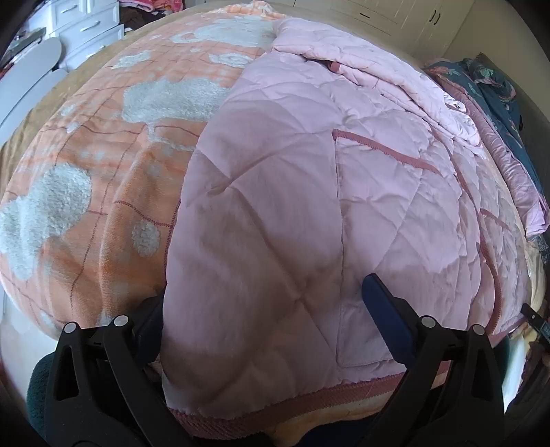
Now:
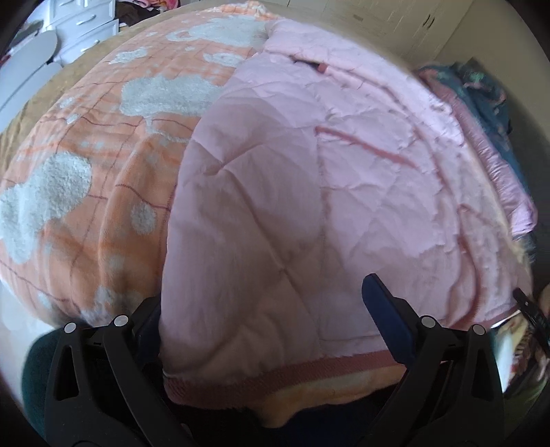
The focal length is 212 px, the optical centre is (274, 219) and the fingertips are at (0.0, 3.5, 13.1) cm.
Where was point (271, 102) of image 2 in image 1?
[283, 105]
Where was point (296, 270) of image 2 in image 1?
[313, 298]
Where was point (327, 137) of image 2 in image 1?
[345, 142]
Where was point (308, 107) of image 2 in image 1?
[323, 109]
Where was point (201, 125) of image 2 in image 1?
[206, 133]
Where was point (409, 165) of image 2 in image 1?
[431, 170]
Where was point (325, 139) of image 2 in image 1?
[343, 144]
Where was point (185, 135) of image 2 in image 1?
[191, 142]
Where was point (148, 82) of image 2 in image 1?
[151, 86]
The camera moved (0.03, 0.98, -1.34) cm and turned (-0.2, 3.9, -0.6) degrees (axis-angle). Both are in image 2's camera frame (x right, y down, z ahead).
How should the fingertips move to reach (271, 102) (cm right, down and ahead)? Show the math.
In image 1: (283, 105)
Lens distortion: too large to triangulate
Depth by eye ≈ 16.4 cm
Right of the camera ≈ -0.3 cm
Down from the camera ≈ -10.0 cm
Offset = (right, down, depth) − fingertips = (-0.3, -10.0, 16.4) − (0.0, 3.5, 13.1) = (-0.3, -13.5, 3.3) cm
Between the fingers? no
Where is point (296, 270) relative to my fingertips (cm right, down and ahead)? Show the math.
In image 1: (313, 298)
Lens distortion: small
Without the rotation = (313, 298) rotated by (0.2, -3.9, 0.6) degrees = (297, 297)
Shift in y = 297 − 270 = 27 px
Pixels from centre = 297 − 219 = 78 px
Depth = (focal length × move down − pixels from centre × move ahead) / shift = (212 × 0.98 − 78 × (-1.34)) / 27 = (207.76 − (-104.52)) / 27 = 312.28 / 27 = 11.6 cm
Right of the camera = (x − centre x) × depth / focal length = (296 − 274) × 11.6 / 212 = 1.2 cm
Down from the camera = (y − centre y) × depth / focal length = (270 − 219) × 11.6 / 212 = 2.8 cm
Offset = (right, down, depth) − fingertips = (1.2, 2.8, 11.6) − (0.0, 3.5, 13.1) = (1.2, -0.7, -1.5) cm
Between the fingers? yes
